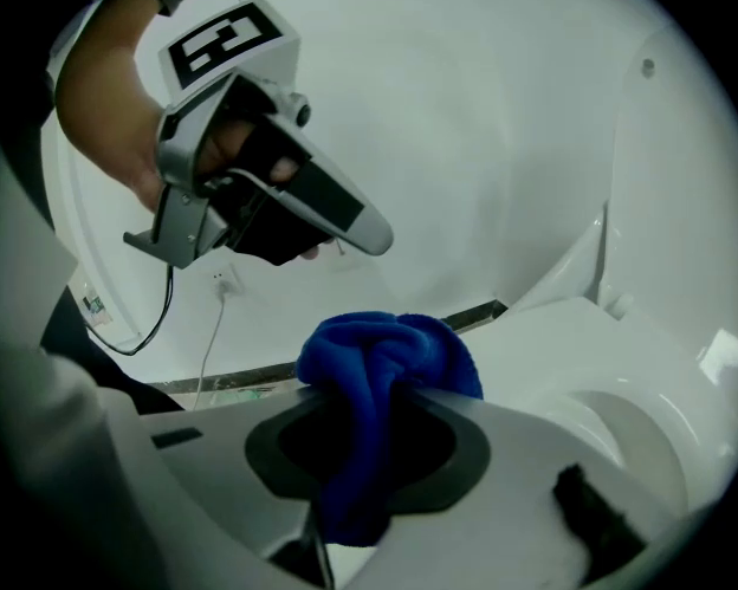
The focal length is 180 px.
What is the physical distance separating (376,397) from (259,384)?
0.747 meters

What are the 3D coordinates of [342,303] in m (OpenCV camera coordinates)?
(-0.080, 0.025, 0.531)

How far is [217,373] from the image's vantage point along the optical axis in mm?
543

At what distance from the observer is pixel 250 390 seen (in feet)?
1.945

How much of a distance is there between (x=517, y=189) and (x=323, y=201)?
69.1 centimetres

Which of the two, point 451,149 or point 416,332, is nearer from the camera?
point 416,332

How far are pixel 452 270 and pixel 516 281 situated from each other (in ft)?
0.862

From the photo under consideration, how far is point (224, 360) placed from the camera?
52.3cm

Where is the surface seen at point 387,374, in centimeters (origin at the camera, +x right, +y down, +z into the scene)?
(1.0, 4.4, 9.4)

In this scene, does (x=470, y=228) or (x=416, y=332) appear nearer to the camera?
(x=416, y=332)

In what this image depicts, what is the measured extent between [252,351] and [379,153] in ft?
2.309

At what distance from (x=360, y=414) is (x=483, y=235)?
0.653 m

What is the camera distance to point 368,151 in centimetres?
35.4

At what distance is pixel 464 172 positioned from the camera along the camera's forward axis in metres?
0.415

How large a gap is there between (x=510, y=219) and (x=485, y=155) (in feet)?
0.787

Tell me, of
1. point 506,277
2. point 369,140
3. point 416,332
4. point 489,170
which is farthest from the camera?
point 506,277

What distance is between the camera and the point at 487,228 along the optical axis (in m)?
0.524

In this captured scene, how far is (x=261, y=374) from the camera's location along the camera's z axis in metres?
0.584

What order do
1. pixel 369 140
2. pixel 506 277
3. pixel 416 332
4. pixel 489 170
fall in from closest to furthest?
pixel 416 332, pixel 369 140, pixel 489 170, pixel 506 277

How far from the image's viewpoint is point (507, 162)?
41.3 cm

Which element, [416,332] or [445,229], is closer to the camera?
[416,332]

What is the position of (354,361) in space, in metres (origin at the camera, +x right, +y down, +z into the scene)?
(-0.008, 0.037, 0.095)

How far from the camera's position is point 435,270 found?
1.828 ft
